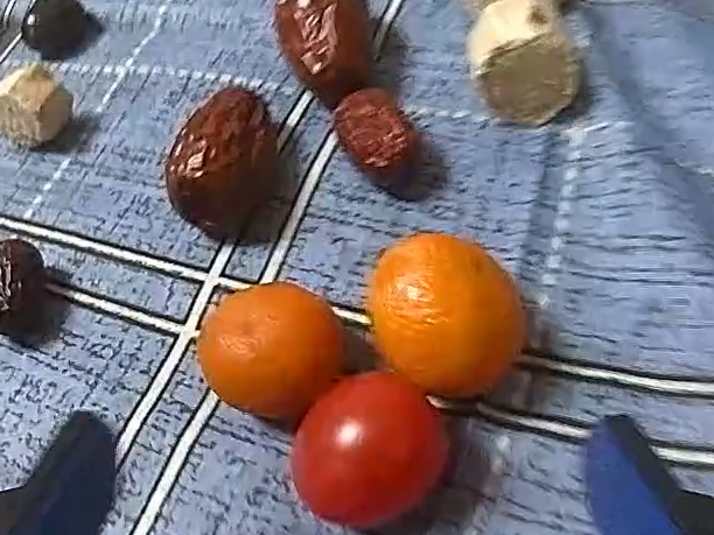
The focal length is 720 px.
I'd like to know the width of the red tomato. roughly 1.1 in
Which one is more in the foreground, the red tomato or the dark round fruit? The nearer one is the red tomato.
